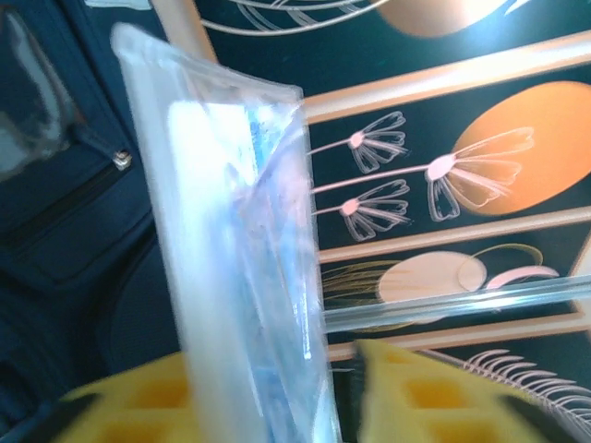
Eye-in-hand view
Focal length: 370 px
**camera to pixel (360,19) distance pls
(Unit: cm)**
45.3 centimetres

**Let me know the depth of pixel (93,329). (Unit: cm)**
22.0 centimetres

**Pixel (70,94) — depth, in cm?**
23.1 centimetres

